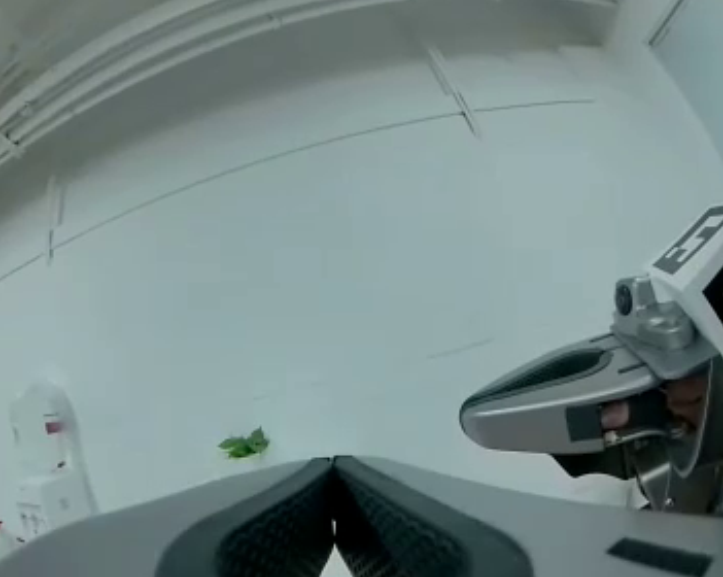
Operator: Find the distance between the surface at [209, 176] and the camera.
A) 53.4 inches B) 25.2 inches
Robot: A)
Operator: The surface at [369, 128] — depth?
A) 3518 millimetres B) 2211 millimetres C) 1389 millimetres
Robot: C)
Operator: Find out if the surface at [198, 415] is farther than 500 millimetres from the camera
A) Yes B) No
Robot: A)
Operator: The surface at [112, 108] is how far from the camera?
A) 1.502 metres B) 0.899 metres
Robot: A)
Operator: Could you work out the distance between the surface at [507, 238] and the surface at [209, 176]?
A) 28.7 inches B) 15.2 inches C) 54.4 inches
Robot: C)
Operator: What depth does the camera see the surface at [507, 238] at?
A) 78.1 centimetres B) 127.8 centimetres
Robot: B)
